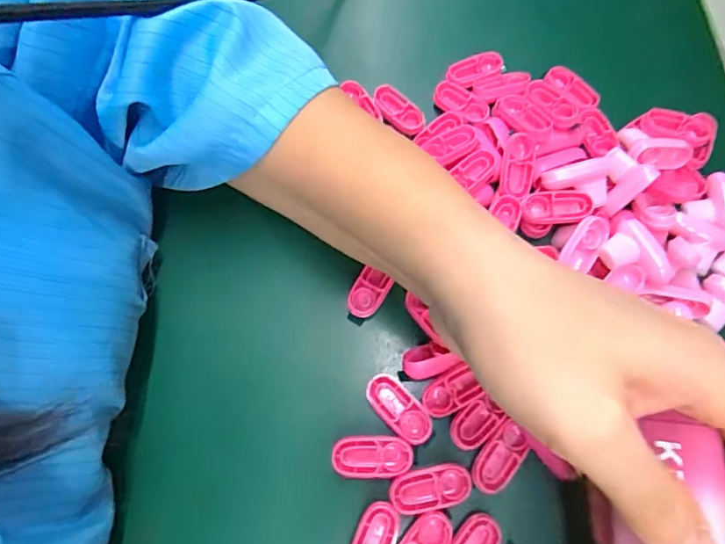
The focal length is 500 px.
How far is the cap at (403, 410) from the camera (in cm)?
22.1
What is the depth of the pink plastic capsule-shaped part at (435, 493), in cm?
21.1
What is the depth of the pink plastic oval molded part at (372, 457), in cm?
21.2
